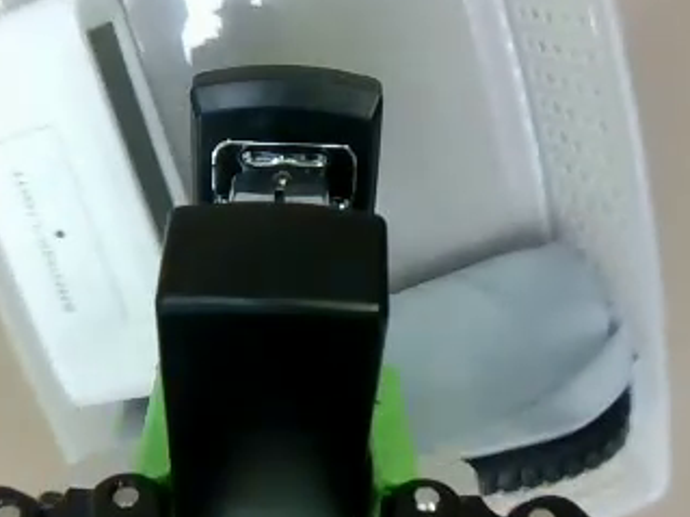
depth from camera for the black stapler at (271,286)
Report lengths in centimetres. 9.9 cm
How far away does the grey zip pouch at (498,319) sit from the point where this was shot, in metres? 0.287 m
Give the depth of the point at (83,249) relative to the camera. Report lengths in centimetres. 22.8 cm
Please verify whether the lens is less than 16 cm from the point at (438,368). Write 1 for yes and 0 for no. 0
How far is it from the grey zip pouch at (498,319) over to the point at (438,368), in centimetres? 3.0 cm
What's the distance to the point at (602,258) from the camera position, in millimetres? 284 mm
